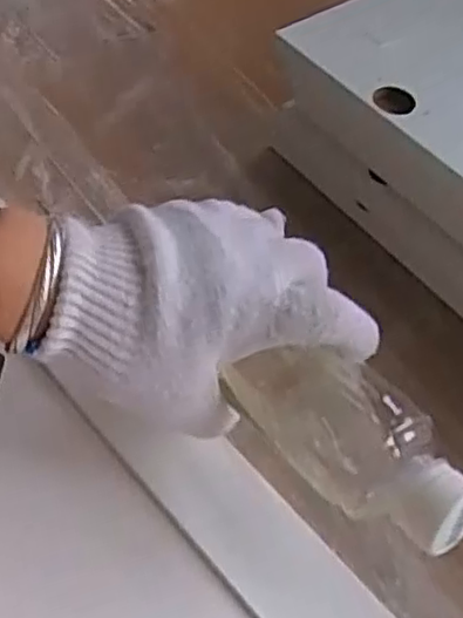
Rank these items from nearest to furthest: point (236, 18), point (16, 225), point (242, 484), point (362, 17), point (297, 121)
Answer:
point (16, 225), point (242, 484), point (362, 17), point (297, 121), point (236, 18)

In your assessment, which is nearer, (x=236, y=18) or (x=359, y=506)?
(x=359, y=506)

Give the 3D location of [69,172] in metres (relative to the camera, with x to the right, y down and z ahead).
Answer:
(-0.115, -0.096, 0.547)

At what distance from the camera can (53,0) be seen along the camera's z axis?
659mm

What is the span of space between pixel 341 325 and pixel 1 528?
8.05 inches

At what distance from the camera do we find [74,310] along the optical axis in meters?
0.33

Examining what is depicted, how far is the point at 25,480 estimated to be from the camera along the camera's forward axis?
411mm

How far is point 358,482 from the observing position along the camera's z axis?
351mm

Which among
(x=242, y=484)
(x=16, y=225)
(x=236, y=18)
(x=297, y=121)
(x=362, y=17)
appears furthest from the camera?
(x=236, y=18)

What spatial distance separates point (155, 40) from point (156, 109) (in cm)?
9.3

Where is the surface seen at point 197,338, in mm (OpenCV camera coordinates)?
(-15, 12, 335)

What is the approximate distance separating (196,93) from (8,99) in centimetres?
14.6

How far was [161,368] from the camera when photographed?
337mm

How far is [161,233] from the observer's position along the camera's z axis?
34.7 cm

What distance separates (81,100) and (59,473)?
11.93 inches

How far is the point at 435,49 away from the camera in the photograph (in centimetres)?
52.6

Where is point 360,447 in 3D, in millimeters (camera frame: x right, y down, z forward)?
(55, 59, 353)

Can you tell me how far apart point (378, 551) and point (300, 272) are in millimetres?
156

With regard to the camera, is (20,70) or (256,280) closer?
(256,280)

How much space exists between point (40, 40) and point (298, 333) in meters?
0.42

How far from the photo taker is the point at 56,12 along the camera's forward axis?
651mm

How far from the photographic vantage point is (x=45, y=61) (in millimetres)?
624

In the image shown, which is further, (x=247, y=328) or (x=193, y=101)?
(x=193, y=101)
